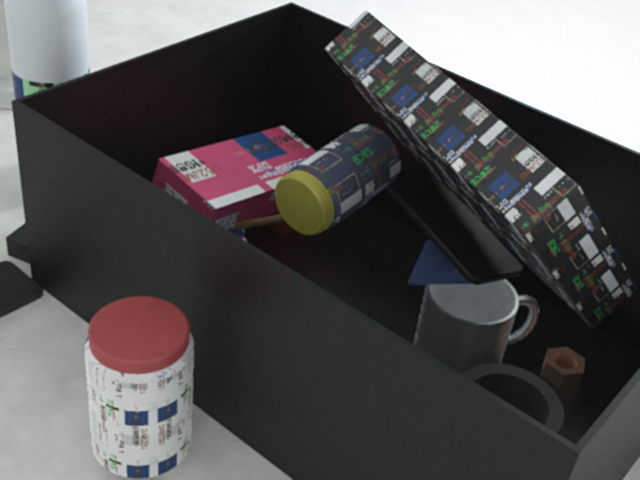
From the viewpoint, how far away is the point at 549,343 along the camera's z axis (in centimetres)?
99.0

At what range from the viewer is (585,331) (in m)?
1.012

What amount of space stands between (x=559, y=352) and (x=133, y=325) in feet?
1.486

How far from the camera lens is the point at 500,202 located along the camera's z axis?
2.211 ft

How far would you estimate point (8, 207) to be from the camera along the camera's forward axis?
1095 mm

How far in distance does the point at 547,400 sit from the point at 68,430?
44.3 centimetres

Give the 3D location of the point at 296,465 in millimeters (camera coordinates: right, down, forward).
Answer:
(-21, 198, 799)

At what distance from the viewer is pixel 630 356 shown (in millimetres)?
986

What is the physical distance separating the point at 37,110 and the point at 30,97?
0.017 meters

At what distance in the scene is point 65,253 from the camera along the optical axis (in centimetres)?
91.7

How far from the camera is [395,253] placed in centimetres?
109.3

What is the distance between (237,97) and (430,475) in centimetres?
58.7

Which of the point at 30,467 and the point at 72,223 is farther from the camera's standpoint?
the point at 72,223

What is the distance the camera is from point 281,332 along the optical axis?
0.733 meters

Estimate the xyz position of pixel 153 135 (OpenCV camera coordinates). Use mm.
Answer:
(-188, -118, 1031)

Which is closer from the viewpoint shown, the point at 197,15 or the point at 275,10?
the point at 275,10

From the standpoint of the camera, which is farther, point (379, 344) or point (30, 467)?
point (30, 467)
